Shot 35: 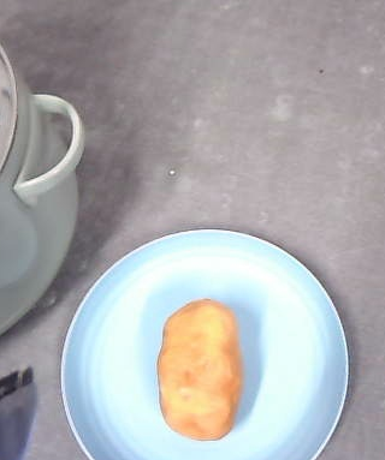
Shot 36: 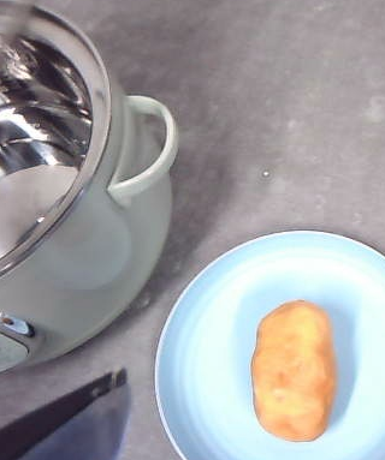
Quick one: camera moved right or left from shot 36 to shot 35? Right
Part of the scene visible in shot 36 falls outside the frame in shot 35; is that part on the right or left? Left
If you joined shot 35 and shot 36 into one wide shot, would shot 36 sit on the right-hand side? No
